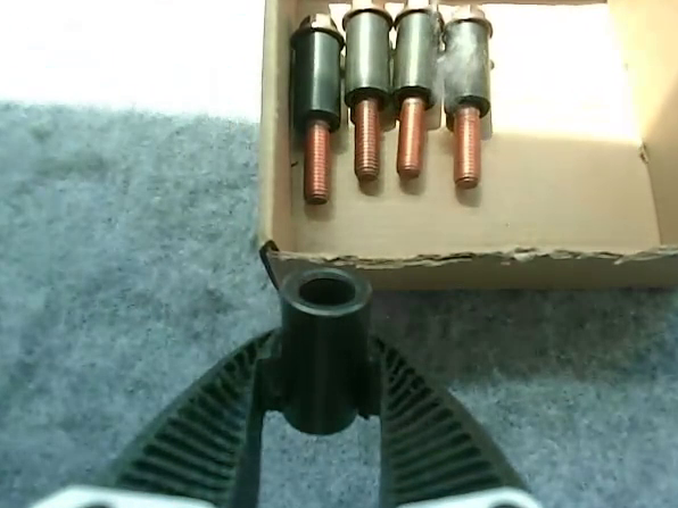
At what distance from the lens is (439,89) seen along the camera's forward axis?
0.193 m

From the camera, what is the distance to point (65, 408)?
16.6cm

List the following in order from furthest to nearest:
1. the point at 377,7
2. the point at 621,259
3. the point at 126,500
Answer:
the point at 377,7
the point at 621,259
the point at 126,500

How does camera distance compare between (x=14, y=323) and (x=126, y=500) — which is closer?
(x=126, y=500)

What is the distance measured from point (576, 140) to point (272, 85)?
127 millimetres

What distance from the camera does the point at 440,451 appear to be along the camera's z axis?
0.088m

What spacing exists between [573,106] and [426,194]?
0.246 ft

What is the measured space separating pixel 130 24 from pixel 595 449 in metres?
0.238

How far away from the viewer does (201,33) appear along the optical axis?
0.703ft

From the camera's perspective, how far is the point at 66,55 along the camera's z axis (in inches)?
8.20

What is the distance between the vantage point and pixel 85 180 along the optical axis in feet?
0.628

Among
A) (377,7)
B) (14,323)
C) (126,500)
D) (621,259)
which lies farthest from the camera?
(377,7)

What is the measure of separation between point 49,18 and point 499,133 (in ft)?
0.625

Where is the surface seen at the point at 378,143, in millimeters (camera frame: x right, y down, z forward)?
(15, -41, 191)

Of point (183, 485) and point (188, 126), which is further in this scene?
point (188, 126)

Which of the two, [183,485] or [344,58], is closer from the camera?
[183,485]

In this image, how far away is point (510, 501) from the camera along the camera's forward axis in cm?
7.4

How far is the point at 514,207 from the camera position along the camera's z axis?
0.194 meters

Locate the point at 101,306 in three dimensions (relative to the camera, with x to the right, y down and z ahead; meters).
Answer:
(-0.081, 0.018, 0.177)

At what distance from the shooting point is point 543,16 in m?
0.221

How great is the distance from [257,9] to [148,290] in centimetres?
12.7

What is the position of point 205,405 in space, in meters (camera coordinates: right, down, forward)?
(-0.025, 0.029, 0.099)

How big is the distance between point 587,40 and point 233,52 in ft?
0.493
